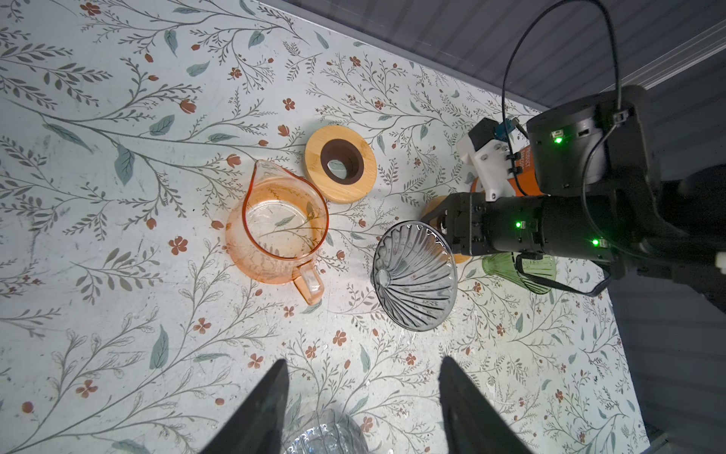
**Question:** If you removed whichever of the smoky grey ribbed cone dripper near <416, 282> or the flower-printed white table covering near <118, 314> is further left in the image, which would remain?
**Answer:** the smoky grey ribbed cone dripper

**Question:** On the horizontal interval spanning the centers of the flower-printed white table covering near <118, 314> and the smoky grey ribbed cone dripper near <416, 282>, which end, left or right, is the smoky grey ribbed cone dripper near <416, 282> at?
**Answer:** right

